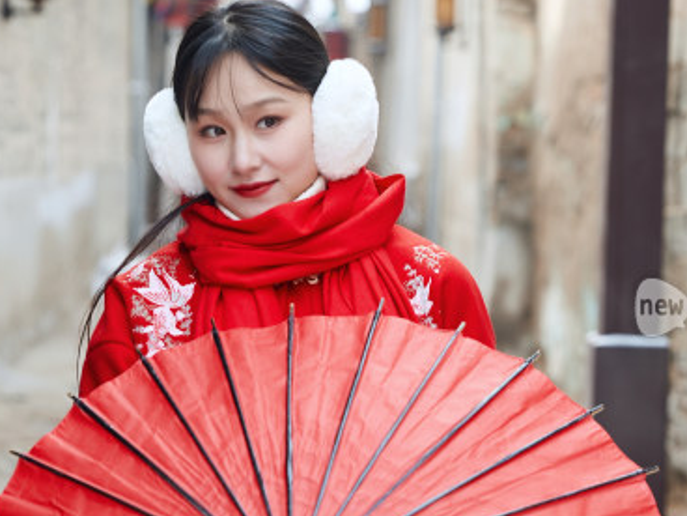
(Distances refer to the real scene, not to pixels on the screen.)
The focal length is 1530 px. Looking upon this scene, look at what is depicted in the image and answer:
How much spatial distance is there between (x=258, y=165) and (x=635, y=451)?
3643mm

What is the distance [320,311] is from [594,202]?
304 inches

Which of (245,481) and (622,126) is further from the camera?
(622,126)

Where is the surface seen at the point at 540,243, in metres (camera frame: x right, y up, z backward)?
(1.52, 0.11, -11.84)

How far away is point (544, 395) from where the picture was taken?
219 centimetres

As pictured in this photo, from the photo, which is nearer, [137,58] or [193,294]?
[193,294]

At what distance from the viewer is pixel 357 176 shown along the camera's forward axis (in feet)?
8.46

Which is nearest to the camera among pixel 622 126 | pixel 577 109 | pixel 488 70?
pixel 622 126

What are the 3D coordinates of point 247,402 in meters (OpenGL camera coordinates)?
(-0.13, -0.20, -2.11)

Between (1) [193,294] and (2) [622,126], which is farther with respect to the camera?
(2) [622,126]

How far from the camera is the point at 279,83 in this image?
8.18ft

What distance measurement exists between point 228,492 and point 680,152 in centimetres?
583

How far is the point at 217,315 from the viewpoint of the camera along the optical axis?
8.21 ft

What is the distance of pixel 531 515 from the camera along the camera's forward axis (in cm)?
206

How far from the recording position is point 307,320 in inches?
87.1

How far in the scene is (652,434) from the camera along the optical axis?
579 centimetres

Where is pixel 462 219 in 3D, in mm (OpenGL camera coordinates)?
(1073, 345, -13888)

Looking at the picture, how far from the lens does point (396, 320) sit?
2.22 metres

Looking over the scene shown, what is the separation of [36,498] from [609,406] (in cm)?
399

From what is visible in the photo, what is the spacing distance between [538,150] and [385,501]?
1012 centimetres

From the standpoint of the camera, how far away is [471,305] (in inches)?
103

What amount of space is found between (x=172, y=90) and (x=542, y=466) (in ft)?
3.05

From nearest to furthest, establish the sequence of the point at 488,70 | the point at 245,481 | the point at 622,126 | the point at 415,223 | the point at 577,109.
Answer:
the point at 245,481, the point at 622,126, the point at 577,109, the point at 488,70, the point at 415,223
